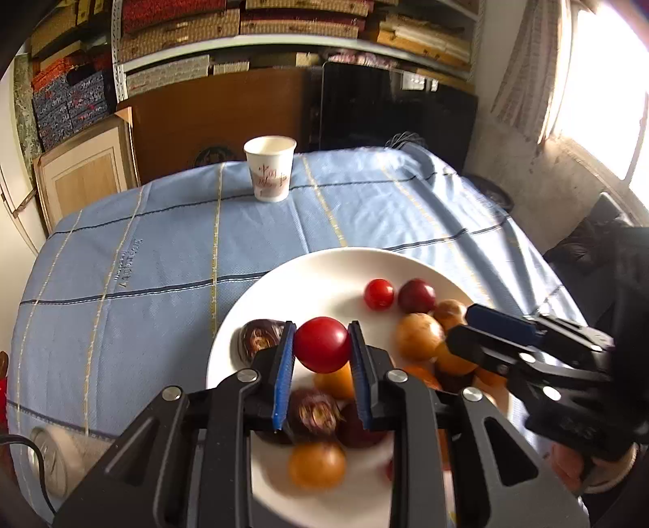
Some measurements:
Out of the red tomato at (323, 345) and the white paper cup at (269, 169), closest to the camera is the red tomato.
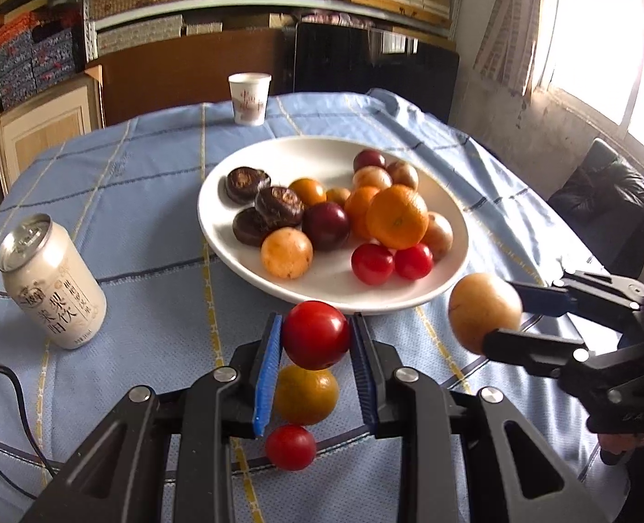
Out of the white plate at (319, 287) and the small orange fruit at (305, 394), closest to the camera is the small orange fruit.
